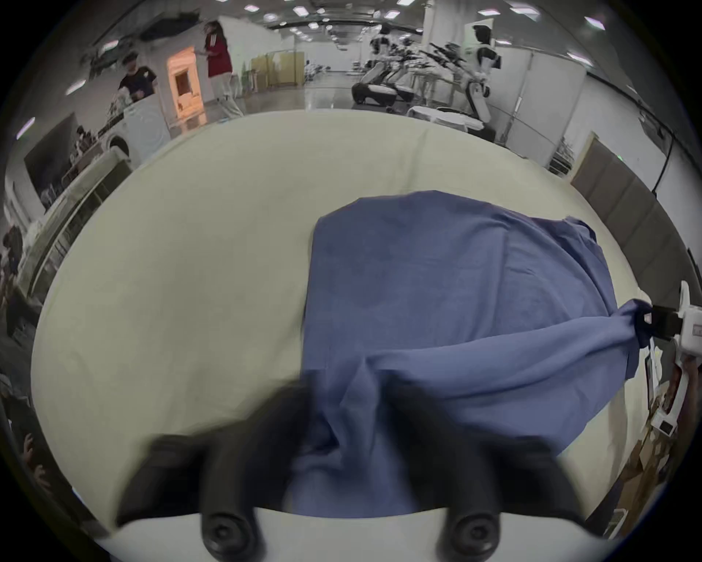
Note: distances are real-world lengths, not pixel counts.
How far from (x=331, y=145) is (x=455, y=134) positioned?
51.3 cm

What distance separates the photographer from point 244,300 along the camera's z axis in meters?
0.161

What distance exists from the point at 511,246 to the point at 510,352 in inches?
6.78

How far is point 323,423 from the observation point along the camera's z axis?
0.317 feet

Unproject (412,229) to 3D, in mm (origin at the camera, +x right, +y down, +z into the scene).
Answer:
(66, -56, 212)

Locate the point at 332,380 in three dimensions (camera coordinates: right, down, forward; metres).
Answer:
(-0.011, 0.058, 0.113)

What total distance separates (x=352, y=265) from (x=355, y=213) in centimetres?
6.7

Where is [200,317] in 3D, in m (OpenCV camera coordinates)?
(-0.131, 0.031, 0.148)

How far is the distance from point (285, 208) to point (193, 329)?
16.6 cm

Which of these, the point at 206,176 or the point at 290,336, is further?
the point at 206,176

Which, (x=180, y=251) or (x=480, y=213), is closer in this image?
(x=180, y=251)

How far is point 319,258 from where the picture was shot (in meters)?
0.187

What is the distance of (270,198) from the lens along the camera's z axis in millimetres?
240

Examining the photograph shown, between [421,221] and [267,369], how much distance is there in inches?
8.25

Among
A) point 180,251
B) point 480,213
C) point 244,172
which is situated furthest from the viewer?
point 244,172

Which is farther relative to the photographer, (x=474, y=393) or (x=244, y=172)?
(x=244, y=172)

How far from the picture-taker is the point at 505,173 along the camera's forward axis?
0.398m

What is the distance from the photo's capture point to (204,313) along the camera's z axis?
5.93 inches

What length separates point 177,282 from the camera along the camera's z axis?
164mm

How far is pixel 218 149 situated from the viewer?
36.3cm

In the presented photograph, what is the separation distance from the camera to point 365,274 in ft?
0.594

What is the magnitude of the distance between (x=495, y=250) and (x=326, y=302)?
0.204 meters

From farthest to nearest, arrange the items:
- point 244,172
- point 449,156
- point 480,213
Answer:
point 449,156
point 244,172
point 480,213
